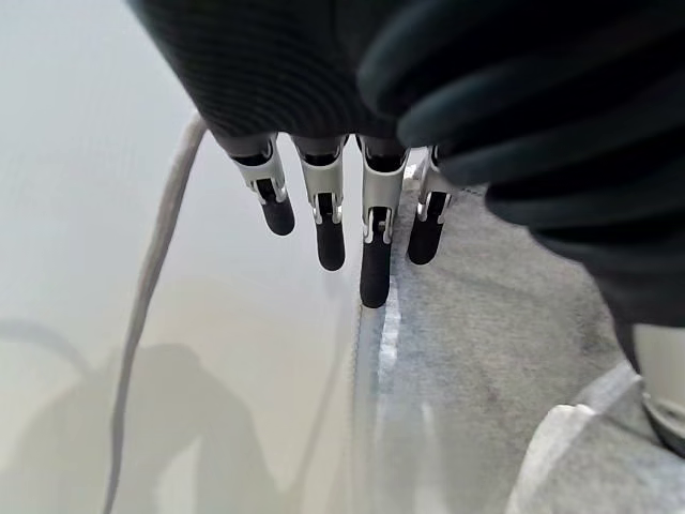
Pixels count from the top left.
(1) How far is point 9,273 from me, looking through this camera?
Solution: 10.3 in.
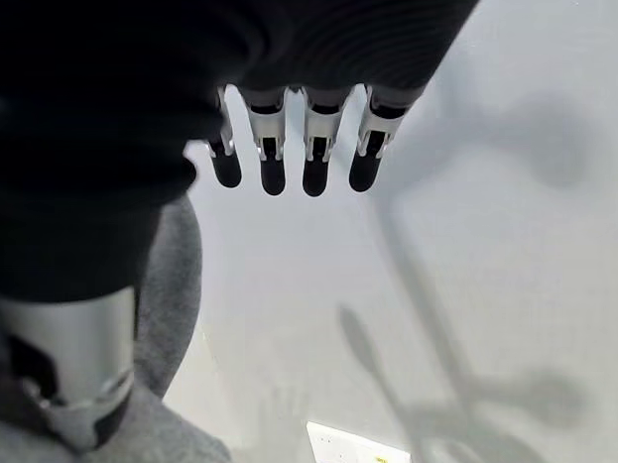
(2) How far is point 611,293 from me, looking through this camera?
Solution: 11.3 in.
